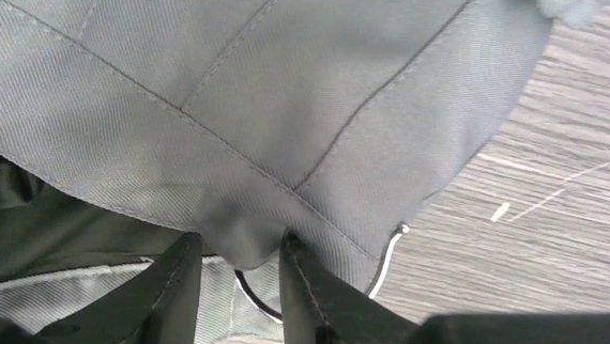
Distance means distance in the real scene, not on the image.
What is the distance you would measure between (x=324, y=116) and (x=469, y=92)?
4.2 centimetres

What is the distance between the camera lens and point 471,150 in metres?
0.149

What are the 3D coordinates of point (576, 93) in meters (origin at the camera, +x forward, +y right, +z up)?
(0.166, 0.089, 0.026)

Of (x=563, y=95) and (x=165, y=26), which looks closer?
(x=165, y=26)

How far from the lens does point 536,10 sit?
0.470ft

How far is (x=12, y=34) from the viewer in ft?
0.403

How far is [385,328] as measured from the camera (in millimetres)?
76

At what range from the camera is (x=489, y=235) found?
186 millimetres

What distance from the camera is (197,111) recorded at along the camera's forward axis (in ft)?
0.450

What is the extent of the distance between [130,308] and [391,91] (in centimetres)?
9.3

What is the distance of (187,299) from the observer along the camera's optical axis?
0.356 ft

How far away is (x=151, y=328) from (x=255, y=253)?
0.253 ft

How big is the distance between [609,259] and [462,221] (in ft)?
0.199

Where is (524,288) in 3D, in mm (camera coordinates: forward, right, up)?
(197, 88, -48)

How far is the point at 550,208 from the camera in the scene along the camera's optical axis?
0.183 meters

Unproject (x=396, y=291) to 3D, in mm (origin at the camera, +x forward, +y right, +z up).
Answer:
(194, 37, -49)

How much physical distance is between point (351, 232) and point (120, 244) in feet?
0.289

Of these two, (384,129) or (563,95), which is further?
(563,95)

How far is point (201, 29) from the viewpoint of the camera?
13.1 centimetres

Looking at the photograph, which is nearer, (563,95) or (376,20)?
(376,20)

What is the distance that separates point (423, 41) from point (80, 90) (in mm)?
100
